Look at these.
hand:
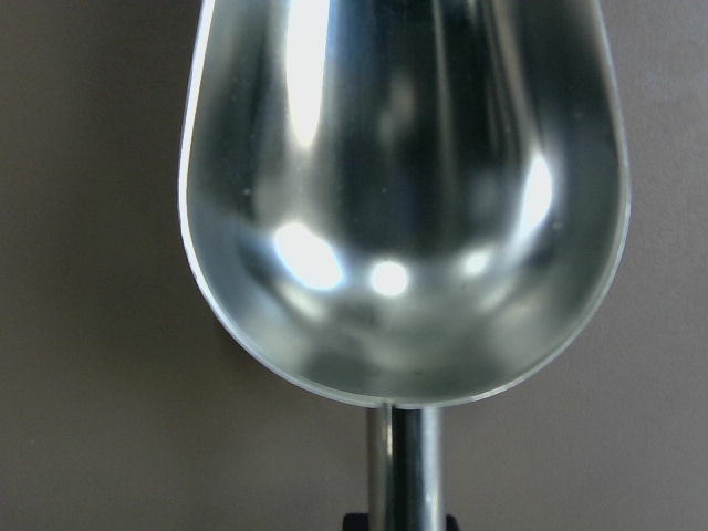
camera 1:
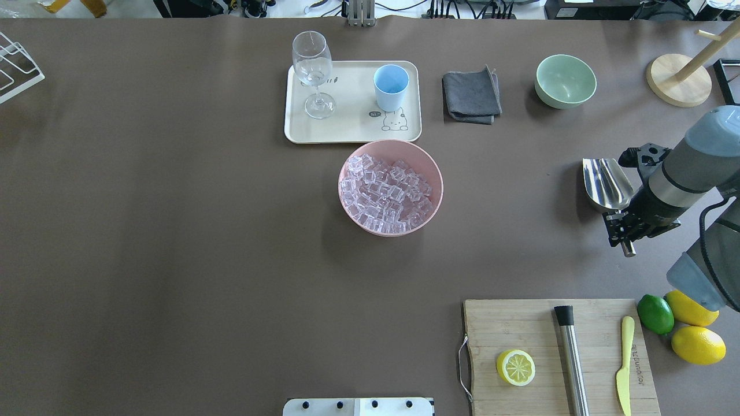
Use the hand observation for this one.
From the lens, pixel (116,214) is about 6 in away.
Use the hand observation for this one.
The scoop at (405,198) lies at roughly 5 in from the camera.
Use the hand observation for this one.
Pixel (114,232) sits 6 in from the camera.
